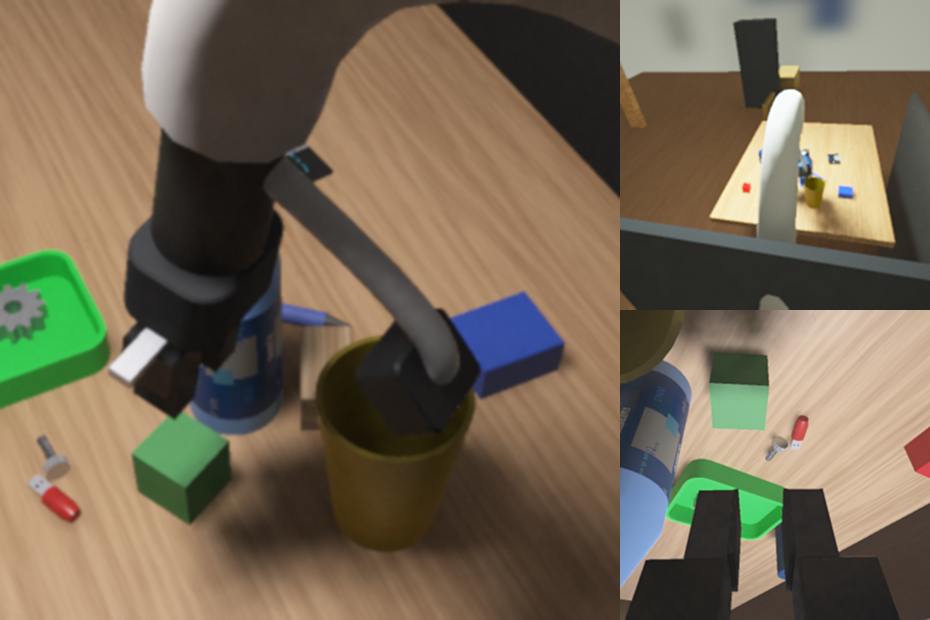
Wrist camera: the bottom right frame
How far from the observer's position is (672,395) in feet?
0.63

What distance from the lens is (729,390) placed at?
0.599 ft

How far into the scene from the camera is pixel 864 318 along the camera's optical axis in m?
0.19

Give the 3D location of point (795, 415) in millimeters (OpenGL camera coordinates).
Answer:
(16, 41, -248)

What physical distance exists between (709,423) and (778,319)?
0.332 feet

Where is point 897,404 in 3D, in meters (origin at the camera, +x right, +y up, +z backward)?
(0.098, 0.049, -0.245)

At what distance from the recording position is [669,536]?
39.5cm

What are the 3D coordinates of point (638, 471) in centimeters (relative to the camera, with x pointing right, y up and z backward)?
(-6.7, -0.3, -14.4)

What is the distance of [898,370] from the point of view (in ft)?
0.72

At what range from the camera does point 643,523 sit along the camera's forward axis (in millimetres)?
137

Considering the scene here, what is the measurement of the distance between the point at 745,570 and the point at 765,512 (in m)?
0.19

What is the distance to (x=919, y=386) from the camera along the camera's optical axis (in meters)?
0.23

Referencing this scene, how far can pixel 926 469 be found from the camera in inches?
10.29

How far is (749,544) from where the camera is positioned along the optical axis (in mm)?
424
